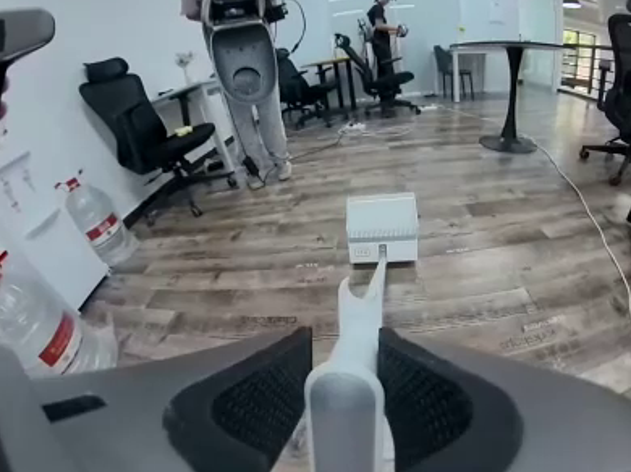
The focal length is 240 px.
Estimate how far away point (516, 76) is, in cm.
133.4
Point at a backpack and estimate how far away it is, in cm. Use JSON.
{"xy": [230, 34], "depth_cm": 102.3}
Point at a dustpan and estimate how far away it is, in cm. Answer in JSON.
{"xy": [382, 227], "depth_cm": 73.3}
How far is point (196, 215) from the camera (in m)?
1.31
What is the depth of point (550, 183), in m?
1.08
